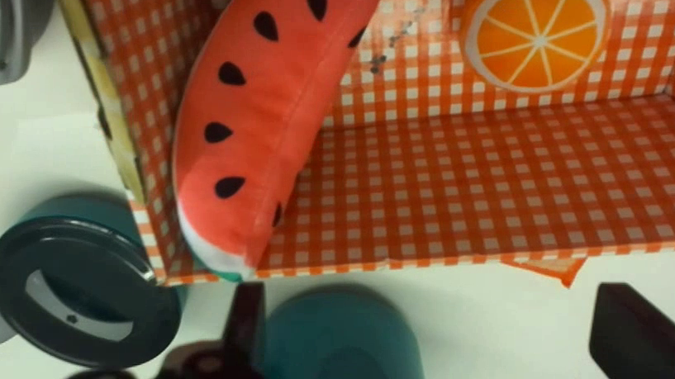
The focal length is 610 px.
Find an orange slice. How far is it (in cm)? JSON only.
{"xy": [536, 25], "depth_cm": 23.2}
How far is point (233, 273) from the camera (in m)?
0.228
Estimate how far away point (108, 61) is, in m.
0.188
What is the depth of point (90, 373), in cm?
10.9
